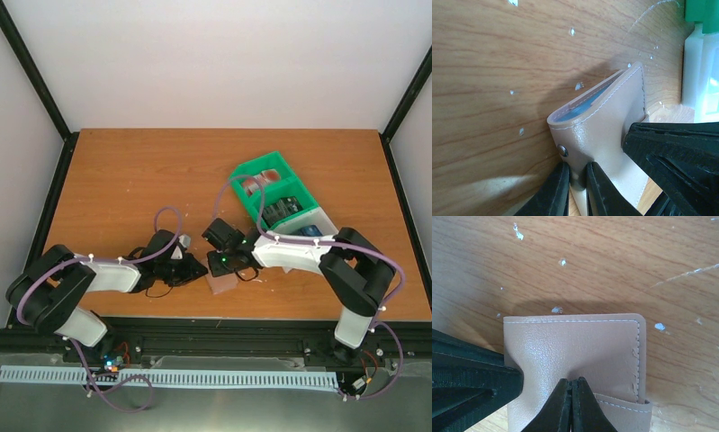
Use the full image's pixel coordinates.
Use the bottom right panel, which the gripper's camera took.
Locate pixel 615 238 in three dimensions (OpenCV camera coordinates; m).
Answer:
(0.021, -0.045, 0.100)

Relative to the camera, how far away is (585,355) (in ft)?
0.314

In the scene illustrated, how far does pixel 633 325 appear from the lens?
8.9 centimetres

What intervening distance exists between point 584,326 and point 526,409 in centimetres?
6.1

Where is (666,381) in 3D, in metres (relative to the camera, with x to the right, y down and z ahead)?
(0.049, 0.031, 0.103)

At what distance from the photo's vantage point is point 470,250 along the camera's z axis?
11.9 cm

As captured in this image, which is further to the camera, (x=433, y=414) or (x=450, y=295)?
(x=450, y=295)

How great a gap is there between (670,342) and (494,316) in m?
0.105

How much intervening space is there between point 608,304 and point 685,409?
0.069 m

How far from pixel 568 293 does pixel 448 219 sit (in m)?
0.095

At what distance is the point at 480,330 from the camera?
124 mm

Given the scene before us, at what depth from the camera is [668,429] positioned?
10.6 centimetres

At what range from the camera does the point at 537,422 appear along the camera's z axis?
0.177 feet

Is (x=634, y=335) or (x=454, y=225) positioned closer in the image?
(x=634, y=335)

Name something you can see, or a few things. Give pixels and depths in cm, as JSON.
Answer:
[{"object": "wooden counter", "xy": [610, 254], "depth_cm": 10.2}]

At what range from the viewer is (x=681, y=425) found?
10.4 cm

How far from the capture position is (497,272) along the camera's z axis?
117 mm
